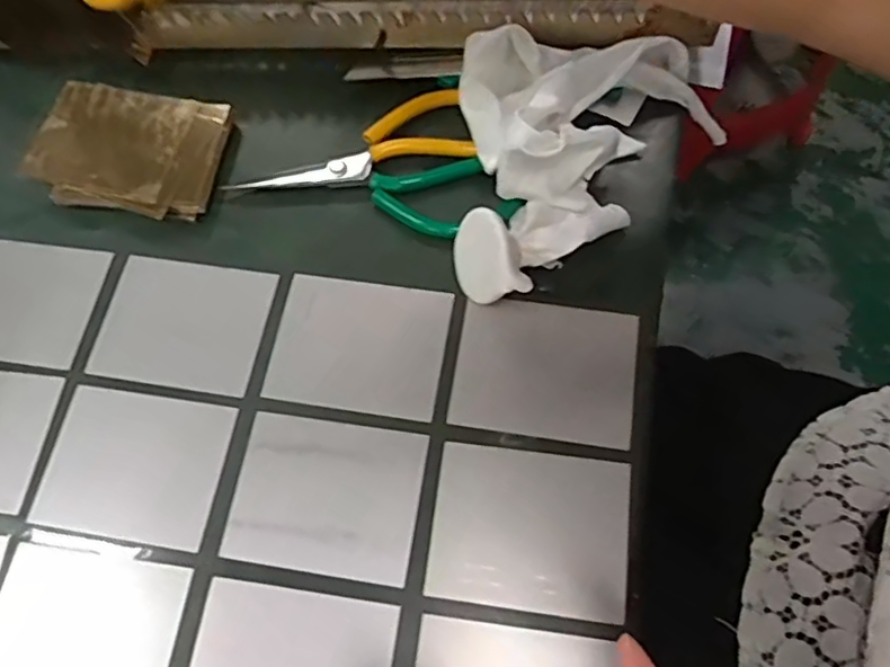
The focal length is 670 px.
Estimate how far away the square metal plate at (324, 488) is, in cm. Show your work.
Opposite edges: (237, 482), (416, 513)
Actual size ≈ 9.8 cm
Apparent size = sqrt((416 - 237)^2 + (513 - 482)^2) = 182 px
Distance from the camera = focal length * actual size / apparent size = 670 * 9.8 / 182 = 36.1 cm
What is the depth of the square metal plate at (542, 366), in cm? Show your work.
Opposite edges: (456, 358), (634, 385)
Actual size ≈ 10.3 cm
Apparent size = sqrt((634 - 456)^2 + (385 - 358)^2) = 180 px
Distance from the camera = focal length * actual size / apparent size = 670 * 10.3 / 180 = 38.3 cm
